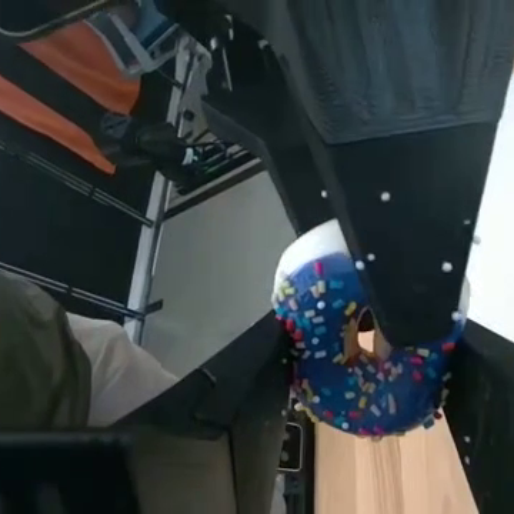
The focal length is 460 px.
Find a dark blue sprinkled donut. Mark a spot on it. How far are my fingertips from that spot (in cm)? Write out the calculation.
Where the fingertips would meet: pixel (365, 336), depth ≈ 10.9 cm
Dark blue sprinkled donut: pixel (370, 394), depth ≈ 9.8 cm
Ahead = object depth - fingertip depth = 9.8 - 10.9 = -1.1 cm
Right of the fingertips ≈ 0.0 cm
Down from the fingertips ≈ 1.1 cm
Total distance = √(ahead² + right² + down²) = √((-1.1)² + 0.0² + 1.1²) = 1.6 cm
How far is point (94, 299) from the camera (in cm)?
226.6
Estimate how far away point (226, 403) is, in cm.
6.4
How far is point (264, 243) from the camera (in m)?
1.992
